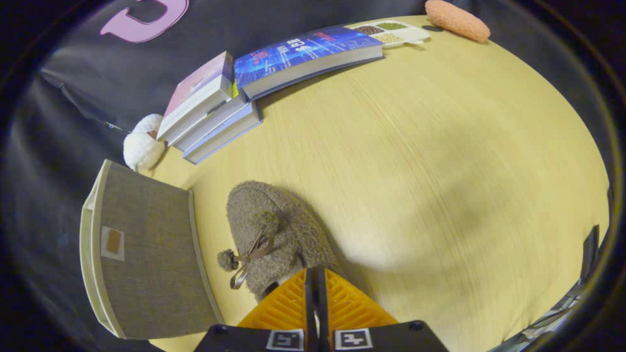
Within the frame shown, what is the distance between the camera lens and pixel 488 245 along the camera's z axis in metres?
0.146

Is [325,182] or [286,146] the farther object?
[286,146]

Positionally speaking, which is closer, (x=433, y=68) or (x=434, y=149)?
(x=434, y=149)

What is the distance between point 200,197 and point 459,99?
454 millimetres

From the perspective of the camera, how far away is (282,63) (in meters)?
0.317

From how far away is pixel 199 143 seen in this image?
34.3 cm

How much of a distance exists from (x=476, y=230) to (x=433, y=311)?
10.4cm

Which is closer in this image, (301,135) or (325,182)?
(325,182)

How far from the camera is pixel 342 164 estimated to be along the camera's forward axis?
9.95 inches

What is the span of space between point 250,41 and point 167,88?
1.082 feet

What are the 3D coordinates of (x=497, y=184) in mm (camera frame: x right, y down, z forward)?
(207, 3, 169)

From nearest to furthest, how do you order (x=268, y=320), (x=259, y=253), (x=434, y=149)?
(x=268, y=320)
(x=259, y=253)
(x=434, y=149)

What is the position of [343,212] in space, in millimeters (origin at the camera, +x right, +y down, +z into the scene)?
(33, 46, 224)

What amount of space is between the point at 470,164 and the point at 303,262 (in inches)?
8.46

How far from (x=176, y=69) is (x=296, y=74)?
49.6 centimetres

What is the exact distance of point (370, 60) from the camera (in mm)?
328

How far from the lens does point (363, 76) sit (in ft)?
1.040

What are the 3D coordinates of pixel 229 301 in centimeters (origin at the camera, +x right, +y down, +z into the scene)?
(-11.9, 19.8, 22.8)

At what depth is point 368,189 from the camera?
22.5 cm

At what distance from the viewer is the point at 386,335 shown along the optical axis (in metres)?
0.056

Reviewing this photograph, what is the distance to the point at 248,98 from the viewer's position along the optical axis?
0.339 m

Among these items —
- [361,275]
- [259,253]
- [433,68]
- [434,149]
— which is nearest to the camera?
[259,253]

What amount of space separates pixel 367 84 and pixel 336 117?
92 millimetres
